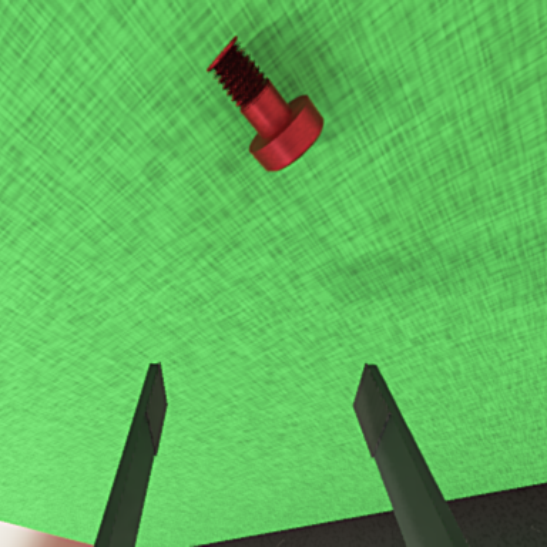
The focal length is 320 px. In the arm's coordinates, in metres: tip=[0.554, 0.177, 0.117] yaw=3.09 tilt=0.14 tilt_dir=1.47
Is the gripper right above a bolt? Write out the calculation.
Bolt: pixel (267, 110)
Where the gripper would land: (255, 297)
Gap right in the image ≈ -0.002 m
Gap up in the image ≈ 0.088 m
Image right, in the arm's axes = (cos(yaw), sin(yaw)) = (cos(3.09), sin(3.09)) = (-0.999, 0.052)
Image up, in the arm's axes = (-sin(yaw), cos(yaw)) = (-0.052, -0.999)
Move = gap right * image right + gap up * image up = -0.002 * (-0.999, 0.052) + 0.088 * (-0.052, -0.999) = (-0.003, -0.088) m
Goal = tip + move = (0.554, 0.177) + (-0.003, -0.088) = (0.551, 0.089) m
Length of the move = sqrt((-0.003)^2 + (-0.088)^2) = 0.088 m
Lined up (within 0.02 m)? 0.088 >= 0.02, so no
